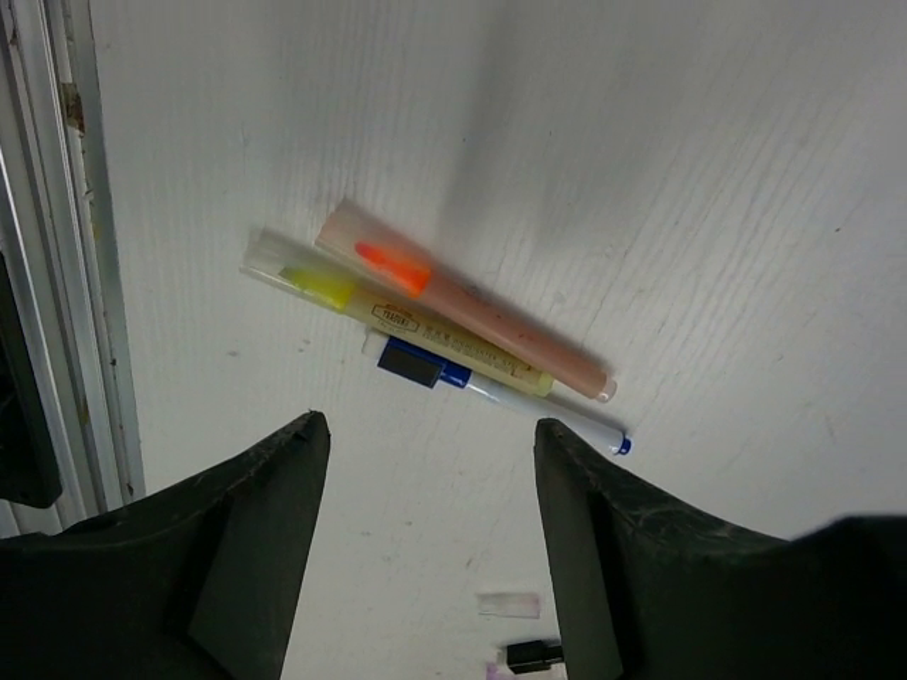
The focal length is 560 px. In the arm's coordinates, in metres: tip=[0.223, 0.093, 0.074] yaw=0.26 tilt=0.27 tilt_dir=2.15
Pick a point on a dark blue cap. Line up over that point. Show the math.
Dark blue cap: at (410, 360)
Spot straight below the gripper: (441, 306)
Error right in the picture ≈ -0.011 m
Error up in the picture ≈ -0.022 m
Picture right, in the arm's axes = (cos(yaw), sin(yaw)) = (cos(0.26), sin(0.26)) = (0.966, 0.257)
Picture up, in the arm's axes = (-sin(yaw), cos(yaw)) = (-0.257, 0.966)
Move = error right · picture right + error up · picture up = -0.011 · (0.966, 0.257) + (-0.022) · (-0.257, 0.966) = (-0.005, -0.024) m
New position = tip + move = (0.223, 0.093) + (-0.005, -0.024) = (0.218, 0.069) m
Distance to move = √((-0.005)² + (-0.024)²) = 0.025 m
Lined up to begin with (within 0.02 m)? 0.025 ≥ 0.02, so no
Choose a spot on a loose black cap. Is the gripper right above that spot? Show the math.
Loose black cap: at (533, 653)
Spot straight below the gripper: (441, 306)
Error right in the picture ≈ 0.053 m
Error up in the picture ≈ -0.244 m
Picture right, in the arm's axes = (cos(yaw), sin(yaw)) = (cos(0.26), sin(0.26)) = (0.966, 0.257)
Picture up, in the arm's axes = (-sin(yaw), cos(yaw)) = (-0.257, 0.966)
Move = error right · picture right + error up · picture up = 0.053 · (0.966, 0.257) + (-0.244) · (-0.257, 0.966) = (0.114, -0.222) m
New position = tip + move = (0.223, 0.093) + (0.114, -0.222) = (0.337, -0.129) m
Distance to move = √(0.114² + (-0.222)²) = 0.250 m
Lined up (within 0.02 m)? 0.250 ≥ 0.02, so no
